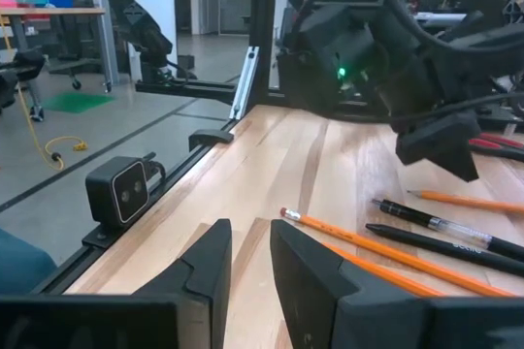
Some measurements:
lateral delta fingertips to the orange pencil at column 458, row 279
(Unit: mm) Tell me briefly.
=> About 158 mm to the right, I think.
From the jaws, how far left or right is the black pen at column 499, row 246? (Unit: mm) Tell me briefly.
=> Roughly 212 mm to the right.
How far does the arm still need to advance before the fingertips are even with the black pen at column 499, row 246? (Unit: mm) Tell me briefly.
=> Something like 119 mm.
How much does the wrist need to advance for the fingertips to be even with the orange pencil at column 458, row 279? (Unit: mm) Answer in a sentence.
=> The orange pencil at column 458, row 279 is 86 mm ahead.
For the hand to aim right at the black pen at column 499, row 246, up or down according to its camera? Tell me briefly.
=> Down in the wrist-cam view.
